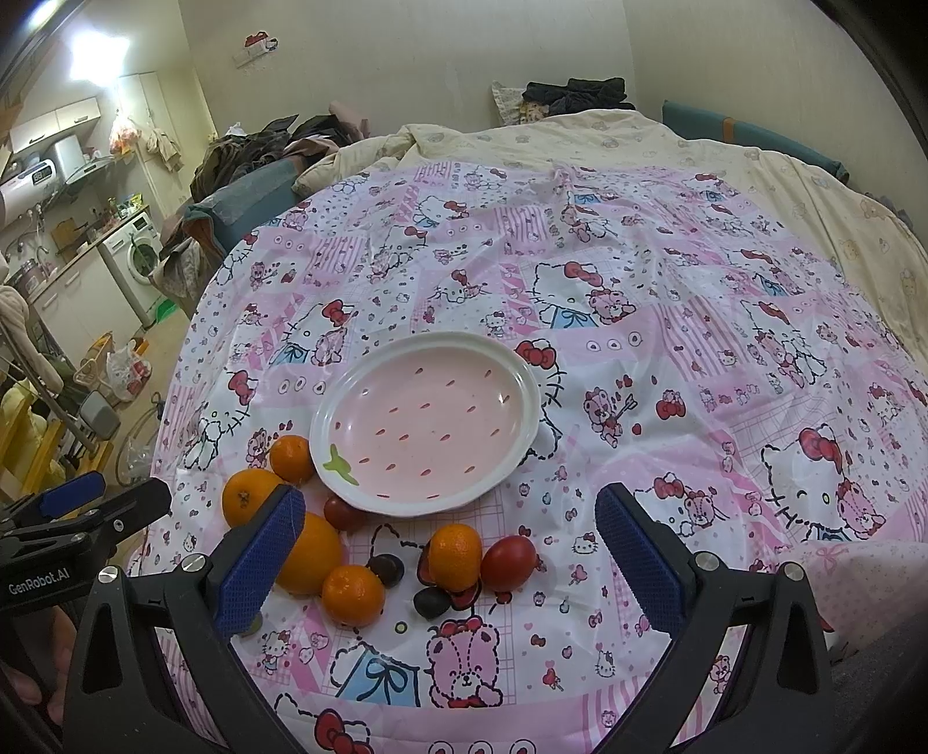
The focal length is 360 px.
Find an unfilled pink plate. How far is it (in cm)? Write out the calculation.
Position in the image: (427, 424)
Endpoints: (311, 453), (540, 395)
Span in pixels = √((540 - 311)² + (453 - 395)²) = 236 px
Actual span ≈ 19.8 cm
Distance from the camera = focal length · actual span / span in pixels = 360 · 19.8 / 236 = 30.2 cm
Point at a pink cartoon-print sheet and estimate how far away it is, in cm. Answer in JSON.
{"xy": [667, 325], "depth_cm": 31.6}
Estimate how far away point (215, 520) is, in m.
0.26
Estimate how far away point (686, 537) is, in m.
0.19
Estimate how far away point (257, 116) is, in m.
1.12
